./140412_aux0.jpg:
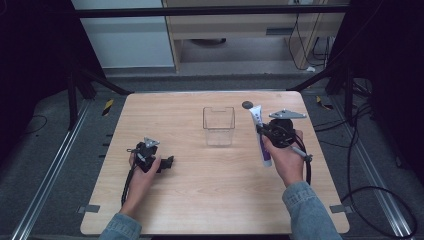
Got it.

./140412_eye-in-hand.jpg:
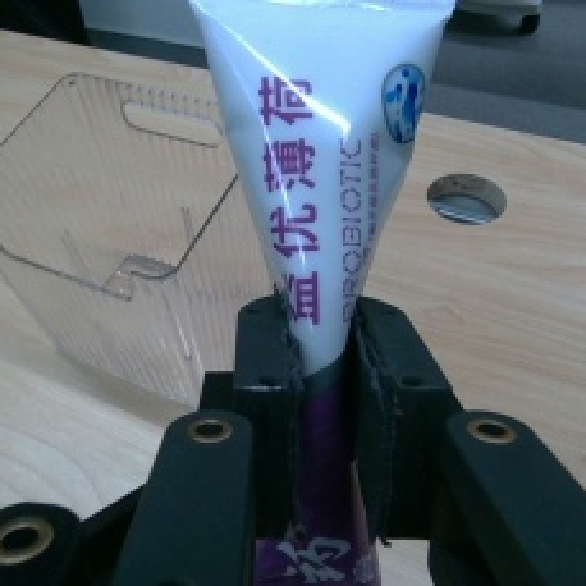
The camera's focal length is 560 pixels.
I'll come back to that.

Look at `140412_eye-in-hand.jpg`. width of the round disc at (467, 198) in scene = 0.049 metres
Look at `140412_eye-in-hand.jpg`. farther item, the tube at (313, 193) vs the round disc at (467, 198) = The round disc
